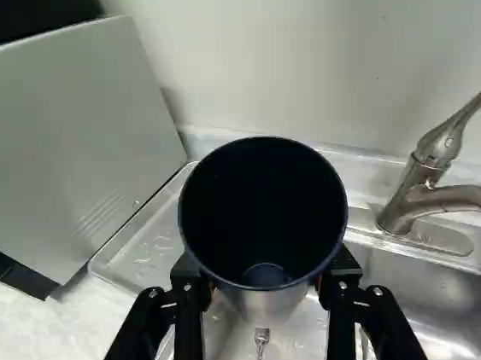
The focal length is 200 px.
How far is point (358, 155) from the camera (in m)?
0.406
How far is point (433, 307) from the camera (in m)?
0.406
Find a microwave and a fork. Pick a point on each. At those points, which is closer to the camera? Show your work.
Microwave: pixel (76, 137), depth ≈ 29.2 cm
Fork: pixel (261, 356), depth ≈ 43.2 cm
Depths: 29.2 < 43.2
Closer: microwave
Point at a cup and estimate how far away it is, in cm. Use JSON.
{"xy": [262, 210], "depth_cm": 16.2}
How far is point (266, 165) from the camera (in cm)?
13.5
